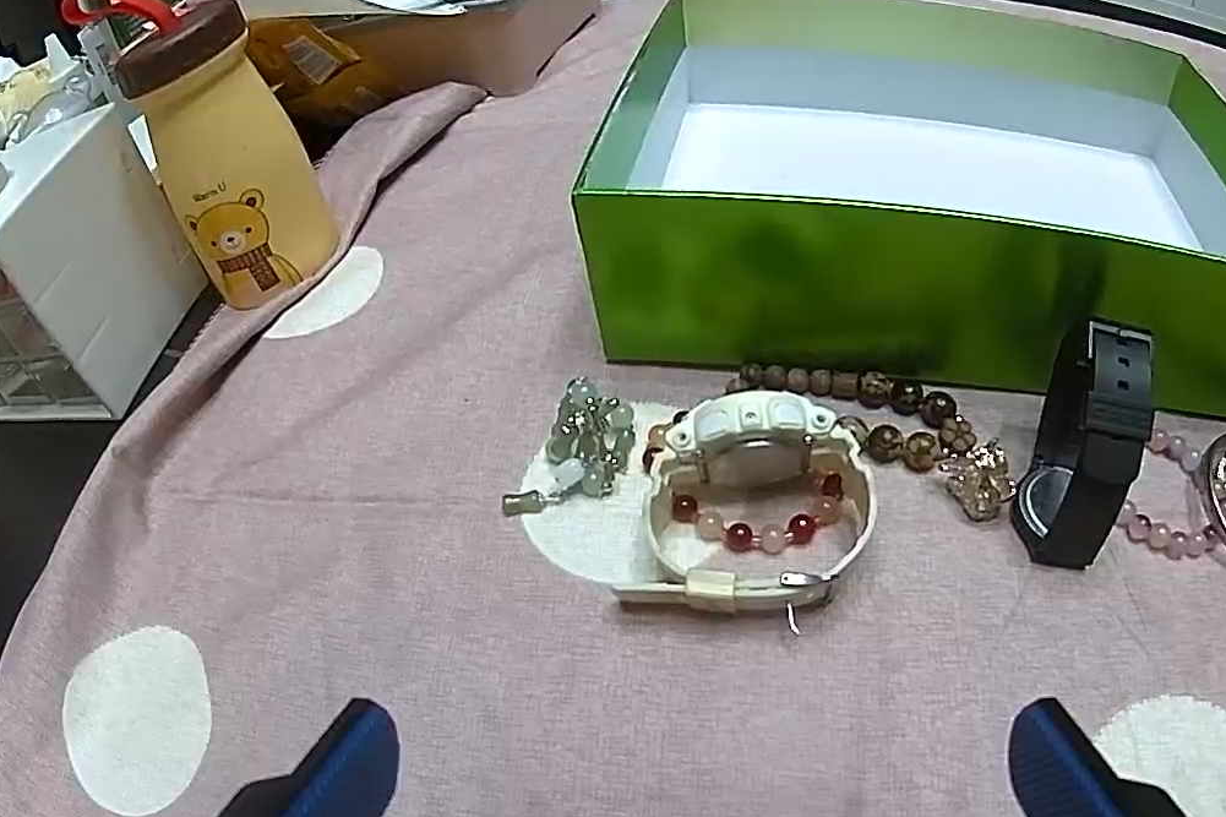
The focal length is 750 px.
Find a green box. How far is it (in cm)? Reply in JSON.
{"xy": [758, 96], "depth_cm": 36.8}
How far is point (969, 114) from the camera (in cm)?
35.5
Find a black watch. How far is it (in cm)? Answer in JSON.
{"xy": [1099, 412], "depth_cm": 18.0}
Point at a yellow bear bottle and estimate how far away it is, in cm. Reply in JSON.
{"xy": [241, 184], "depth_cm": 26.2}
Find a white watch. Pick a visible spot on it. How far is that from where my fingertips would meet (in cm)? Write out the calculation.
Where the fingertips would meet: at (698, 684), depth ≈ 13.1 cm
White watch: at (745, 439), depth ≈ 20.3 cm
Forward = object depth - fingertip depth = 20.3 - 13.1 = 7.2 cm
Right of the fingertips ≈ 1.2 cm
Down from the fingertips ≈ -4.8 cm
Total distance = √(forward² + right² + down²) = √(7.2² + 1.2² + (-4.8)²) = 8.7 cm
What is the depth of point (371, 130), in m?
0.361
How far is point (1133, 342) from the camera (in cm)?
18.2
